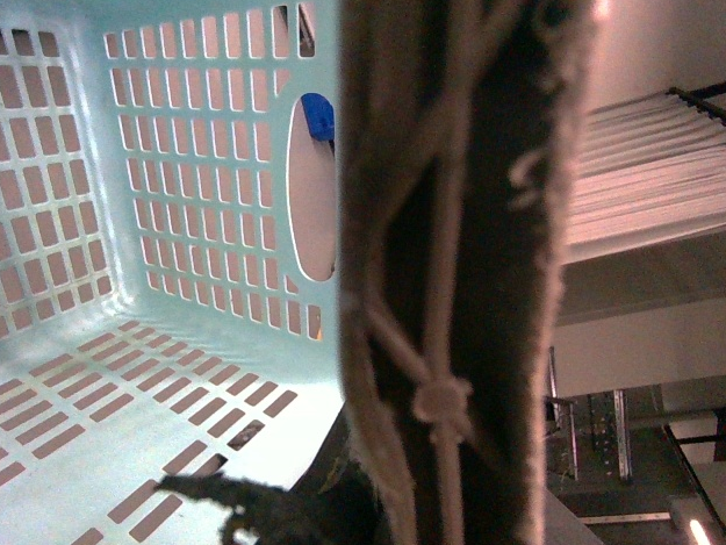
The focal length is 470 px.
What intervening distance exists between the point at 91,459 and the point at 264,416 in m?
0.093

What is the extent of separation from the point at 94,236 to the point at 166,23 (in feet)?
0.509

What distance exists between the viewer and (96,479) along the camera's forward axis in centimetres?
23.7

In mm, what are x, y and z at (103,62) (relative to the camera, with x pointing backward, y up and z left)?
(-295, 135, 166)

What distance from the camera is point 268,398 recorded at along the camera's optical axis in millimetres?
283

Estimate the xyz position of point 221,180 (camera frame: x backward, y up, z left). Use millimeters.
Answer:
(-293, 58, 90)

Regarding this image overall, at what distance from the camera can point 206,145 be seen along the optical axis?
28.9 cm

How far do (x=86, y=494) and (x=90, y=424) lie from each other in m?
0.046

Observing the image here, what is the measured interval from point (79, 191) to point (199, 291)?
0.103 metres

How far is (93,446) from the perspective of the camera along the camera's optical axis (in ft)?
0.830

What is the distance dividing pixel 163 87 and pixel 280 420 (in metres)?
0.217

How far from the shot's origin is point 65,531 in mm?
212

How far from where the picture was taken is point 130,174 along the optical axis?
32.0cm

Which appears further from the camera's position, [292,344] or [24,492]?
[292,344]

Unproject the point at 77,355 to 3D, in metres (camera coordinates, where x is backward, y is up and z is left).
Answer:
(-0.312, -0.056, 0.195)

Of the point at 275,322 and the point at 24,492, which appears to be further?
the point at 275,322

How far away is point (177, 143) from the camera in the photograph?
0.981 ft

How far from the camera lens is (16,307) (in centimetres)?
28.5

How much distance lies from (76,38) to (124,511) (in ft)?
0.908

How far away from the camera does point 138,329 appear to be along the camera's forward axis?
0.336 metres
